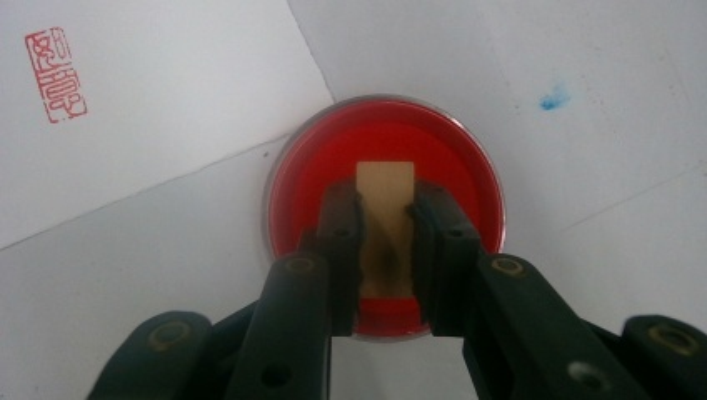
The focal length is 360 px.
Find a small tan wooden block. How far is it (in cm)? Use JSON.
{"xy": [384, 179], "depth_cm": 9.6}
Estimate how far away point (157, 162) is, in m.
0.122
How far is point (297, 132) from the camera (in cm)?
11.4
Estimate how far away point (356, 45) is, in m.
0.130
